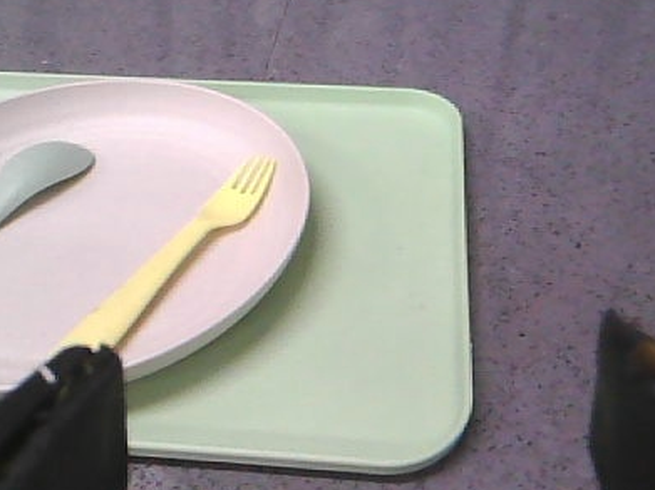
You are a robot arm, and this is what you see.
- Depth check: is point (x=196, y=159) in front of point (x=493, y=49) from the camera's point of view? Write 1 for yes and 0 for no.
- 1
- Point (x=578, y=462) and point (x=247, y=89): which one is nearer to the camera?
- Point (x=578, y=462), it seems.
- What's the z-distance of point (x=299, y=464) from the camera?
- Estimated at 318 mm.
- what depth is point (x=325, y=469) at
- Close to 318 mm.
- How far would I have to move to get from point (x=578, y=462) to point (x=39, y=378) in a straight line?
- roughly 263 mm
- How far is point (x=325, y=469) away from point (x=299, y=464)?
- The distance is about 10 mm.
